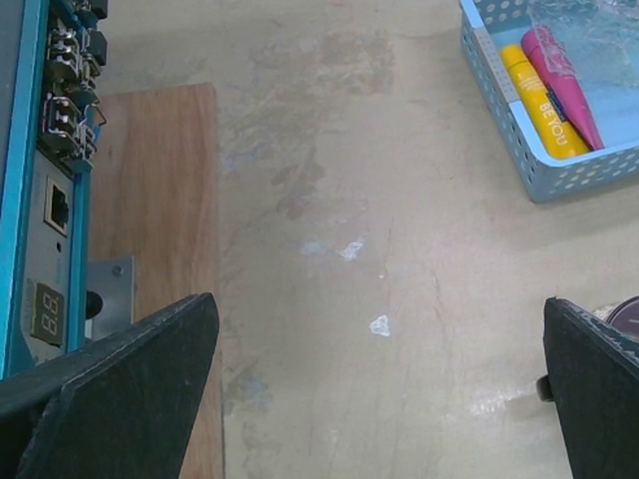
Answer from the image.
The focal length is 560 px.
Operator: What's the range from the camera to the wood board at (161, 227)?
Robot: 49.9cm.
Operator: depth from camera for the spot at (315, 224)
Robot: 49.4cm.
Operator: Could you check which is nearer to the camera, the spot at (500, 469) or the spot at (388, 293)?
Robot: The spot at (500, 469).
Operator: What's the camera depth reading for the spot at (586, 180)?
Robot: 44.1cm.
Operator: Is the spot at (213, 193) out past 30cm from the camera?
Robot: Yep.
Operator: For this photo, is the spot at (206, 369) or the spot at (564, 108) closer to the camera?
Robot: The spot at (206, 369).
